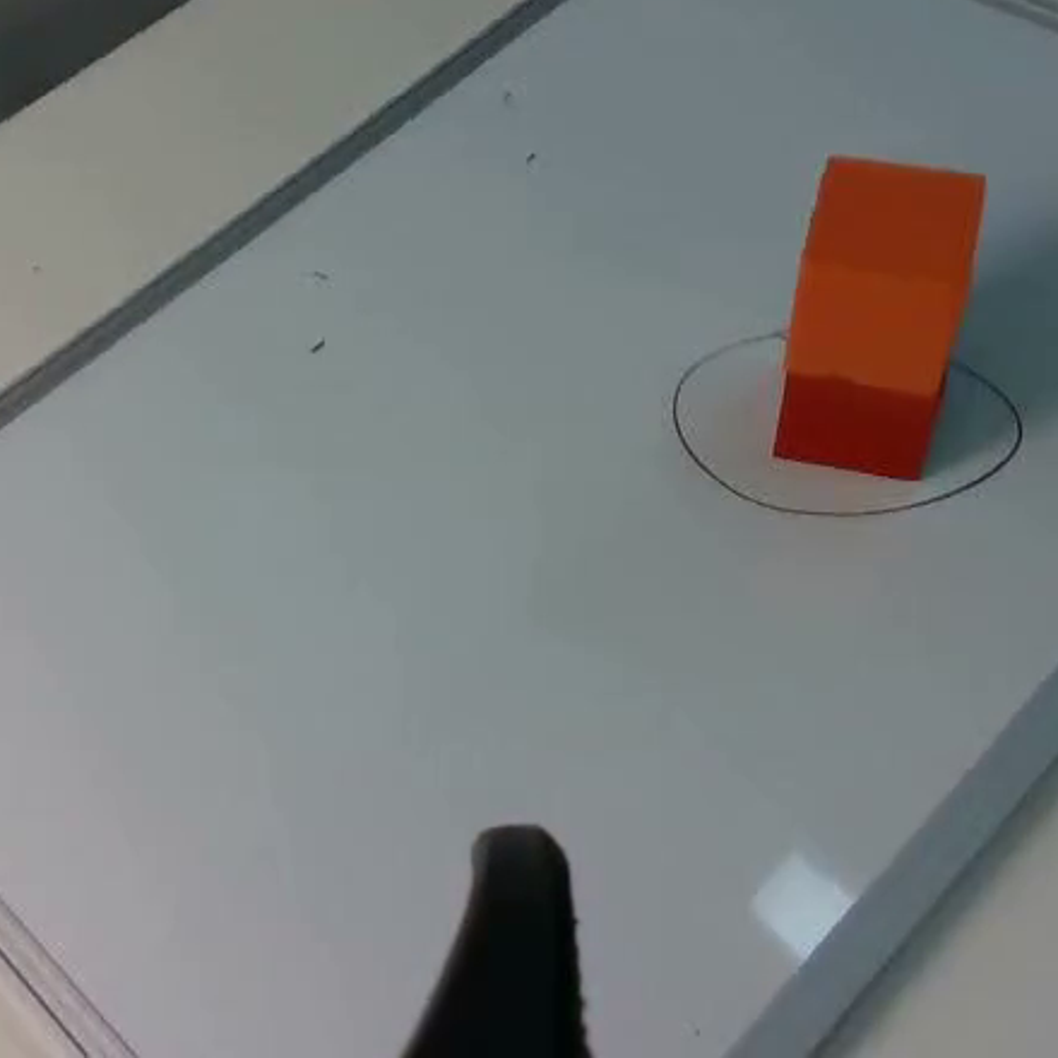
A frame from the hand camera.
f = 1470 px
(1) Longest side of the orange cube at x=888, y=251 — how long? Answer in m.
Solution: Somewhere around 0.11 m.
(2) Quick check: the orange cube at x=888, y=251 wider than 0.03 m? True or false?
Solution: True
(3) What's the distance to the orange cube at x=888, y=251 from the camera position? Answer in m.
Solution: 0.45 m from the camera.
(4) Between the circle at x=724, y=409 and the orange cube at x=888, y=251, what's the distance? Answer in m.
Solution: Somewhere around 0.11 m.
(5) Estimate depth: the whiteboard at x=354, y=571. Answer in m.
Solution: The depth is 0.53 m.
